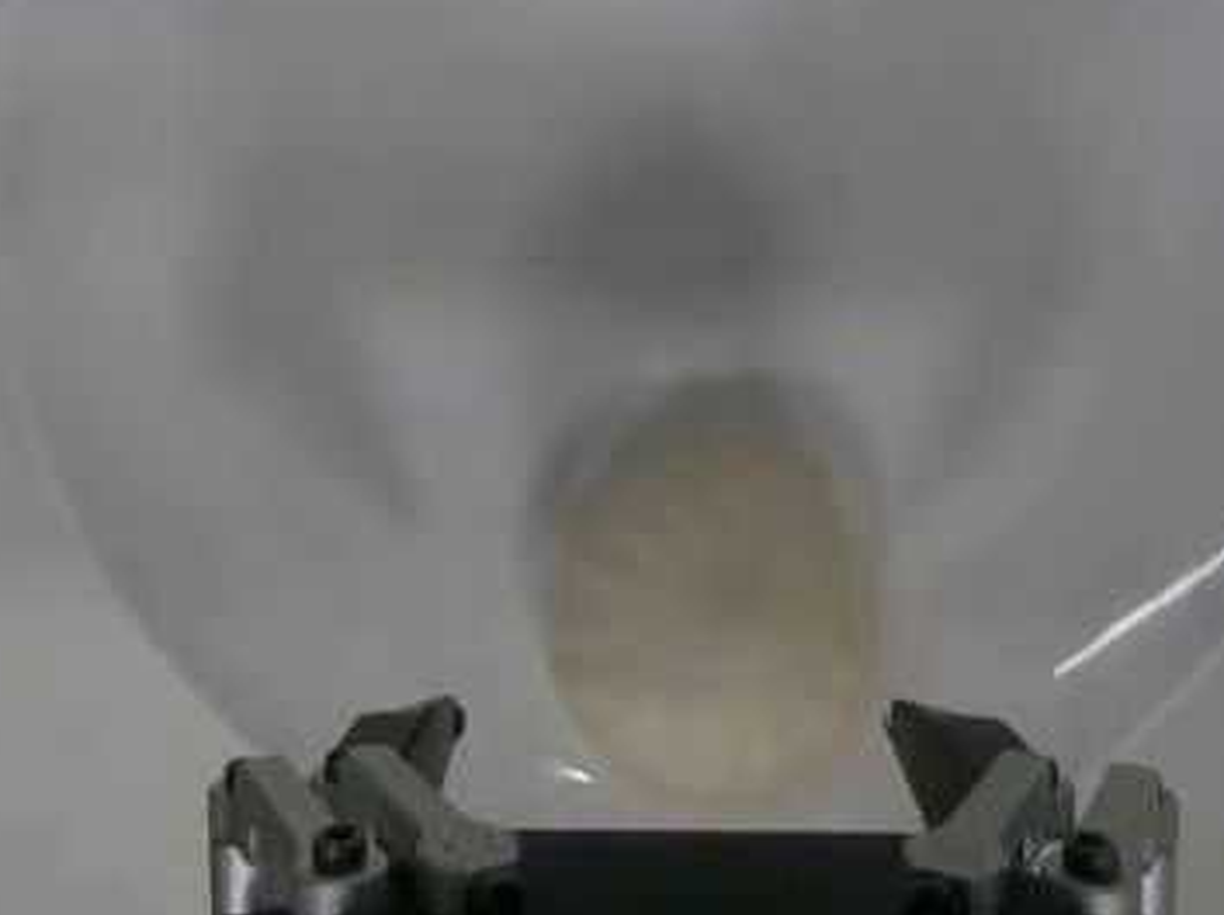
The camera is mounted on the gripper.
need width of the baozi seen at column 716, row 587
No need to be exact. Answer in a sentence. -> The breadth of the baozi seen at column 716, row 587 is about 9 cm.
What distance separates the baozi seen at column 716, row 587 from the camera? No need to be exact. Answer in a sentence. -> Relative to the camera, the baozi seen at column 716, row 587 sits at a depth of 28 cm.
